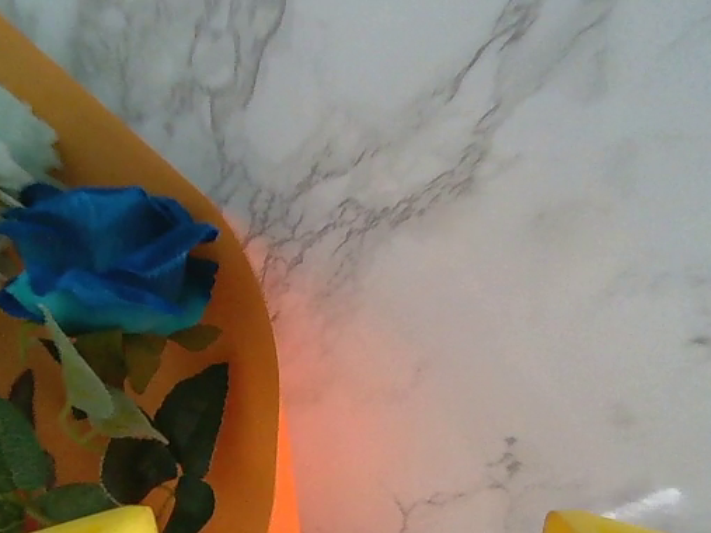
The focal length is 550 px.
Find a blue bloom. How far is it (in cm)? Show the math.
Pixel: (110, 251)
Edge pixels: (102, 327), (109, 187)
Size in pixels = sqrt((109 - 102)^2 + (327 - 187)^2) = 140 px
Actual size ≈ 4.1 cm
Distance = focal length * actual size / size in pixels = 550 * 4.1 / 140 = 16.1 cm
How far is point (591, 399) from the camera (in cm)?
17.8
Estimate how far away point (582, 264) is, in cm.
16.4
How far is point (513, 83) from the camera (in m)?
0.154
